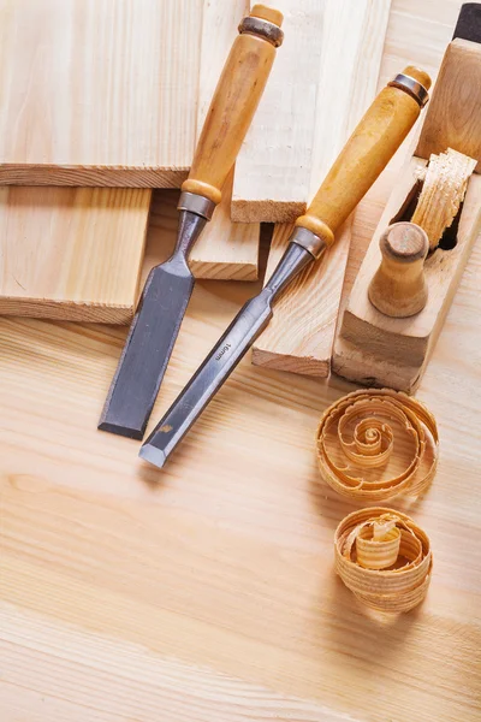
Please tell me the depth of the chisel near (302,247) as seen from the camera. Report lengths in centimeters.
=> 88.1
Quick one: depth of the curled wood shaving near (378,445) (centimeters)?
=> 87.3
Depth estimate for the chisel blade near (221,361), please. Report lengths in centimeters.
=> 86.8
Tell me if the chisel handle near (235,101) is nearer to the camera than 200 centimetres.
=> yes
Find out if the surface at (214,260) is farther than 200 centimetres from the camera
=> no
